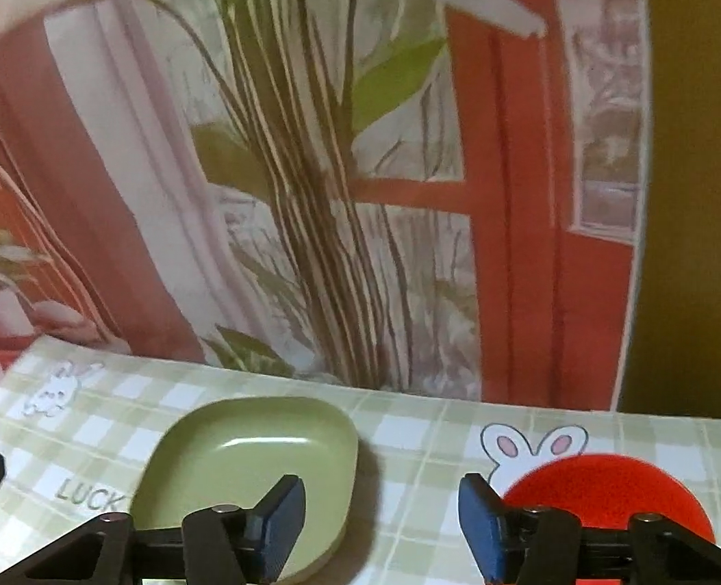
- Check which of the surface at <168, 481> and the surface at <592, 64> is farther from the camera.
= surface at <168, 481>
- Is distance camera to the surface at <540, 10> smaller than 0.4 m? (yes/no)
= yes
- the surface at <462, 381> vs the surface at <624, 482>, which is further away
= surface at <462, 381>
- Which has the larger distance to the camera, the surface at <704, 76> or the surface at <659, 412>?
= surface at <659, 412>
